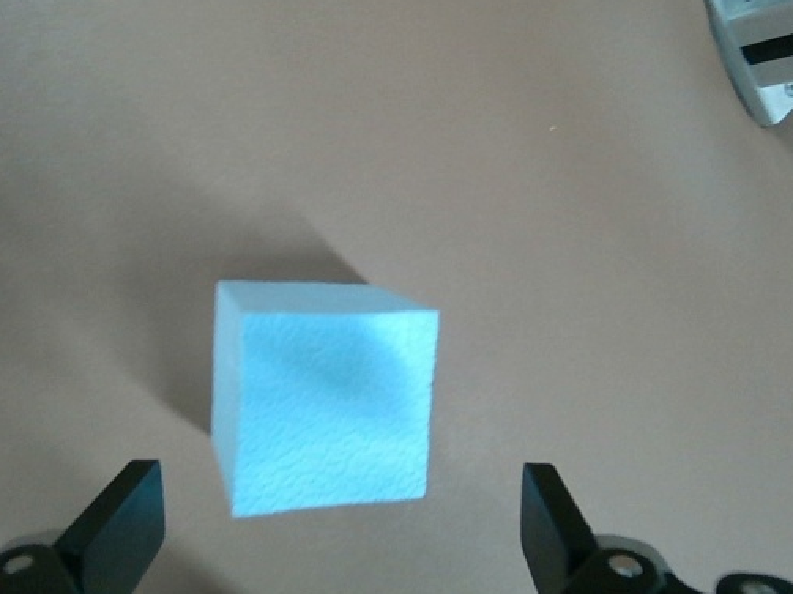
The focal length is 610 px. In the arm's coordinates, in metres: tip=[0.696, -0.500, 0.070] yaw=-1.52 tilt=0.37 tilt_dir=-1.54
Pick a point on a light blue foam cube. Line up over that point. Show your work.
Light blue foam cube: pixel (325, 393)
Spot straight below the gripper: (326, 476)
Gap right in the picture ≈ 0.000 m
Gap up in the picture ≈ 0.025 m
Picture right, in the arm's axes = (cos(yaw), sin(yaw)) = (cos(-1.52), sin(-1.52)) = (0.051, -0.999)
Picture up, in the arm's axes = (-sin(yaw), cos(yaw)) = (0.999, 0.051)
Move = gap right × picture right + gap up × picture up = 0.000 × (0.051, -0.999) + 0.025 × (0.999, 0.051) = (0.025, 0.001) m
Target = tip + move = (0.696, -0.500) + (0.025, 0.001) = (0.721, -0.499) m
Distance to move = √(0.025² + 0.001²) = 0.025 m
Lined up before moving (within 0.02 m)? 0.025 ≥ 0.02, so no
